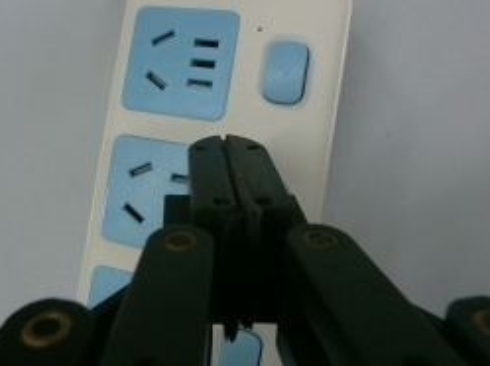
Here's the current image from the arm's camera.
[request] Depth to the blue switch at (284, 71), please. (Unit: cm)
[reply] Approximately 12.4 cm
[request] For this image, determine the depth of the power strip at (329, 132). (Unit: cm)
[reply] Approximately 12.0 cm
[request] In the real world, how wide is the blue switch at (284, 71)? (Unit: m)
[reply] Approximately 0.012 m
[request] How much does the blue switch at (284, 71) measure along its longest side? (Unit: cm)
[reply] Approximately 1.9 cm
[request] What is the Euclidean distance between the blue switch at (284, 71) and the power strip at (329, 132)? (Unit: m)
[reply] Approximately 0.022 m
